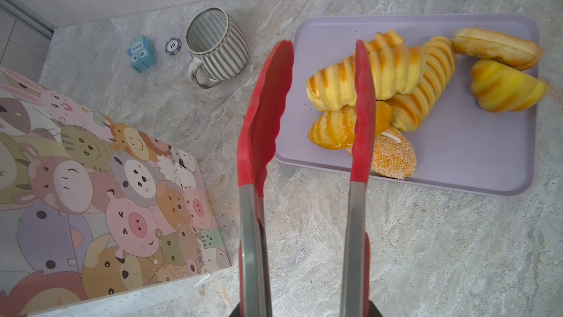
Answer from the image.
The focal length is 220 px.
Q: Is the width of the ribbed grey mug at (217,55) greater than 49 millimetres? Reply YES or NO.
A: YES
Q: If the ribbed grey mug at (217,55) were picked up and set down at the bread at (480,43), which way would it have moved across the image: left or right?
A: right
Q: Down or up in the picture: which way must the bread at (480,43) go to end up at the tray at (476,147)?
A: down
Q: Looking at this image, is the tray at (476,147) placed to the right or the left of the ribbed grey mug at (217,55)?
A: right
Q: Which way, up or down in the image, would the ribbed grey mug at (217,55) have to slide to end up at the tray at (476,147)?
A: down
